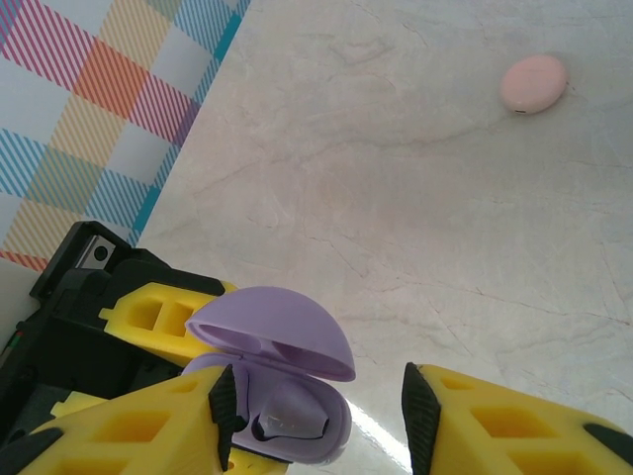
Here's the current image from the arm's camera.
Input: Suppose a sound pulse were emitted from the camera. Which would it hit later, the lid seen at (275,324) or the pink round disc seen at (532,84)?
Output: The pink round disc.
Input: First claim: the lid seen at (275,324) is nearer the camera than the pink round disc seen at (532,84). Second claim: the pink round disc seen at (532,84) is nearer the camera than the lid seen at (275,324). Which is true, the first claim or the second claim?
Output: The first claim.
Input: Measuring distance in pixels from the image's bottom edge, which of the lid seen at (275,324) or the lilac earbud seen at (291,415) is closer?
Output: The lilac earbud.
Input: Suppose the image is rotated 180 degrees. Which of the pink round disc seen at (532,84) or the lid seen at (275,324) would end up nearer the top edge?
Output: The lid.
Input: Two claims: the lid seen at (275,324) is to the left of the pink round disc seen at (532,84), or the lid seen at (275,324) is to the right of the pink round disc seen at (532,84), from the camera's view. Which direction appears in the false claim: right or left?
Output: Right.
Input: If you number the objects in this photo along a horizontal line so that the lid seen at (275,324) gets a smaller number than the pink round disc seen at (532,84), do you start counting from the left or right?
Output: Left.
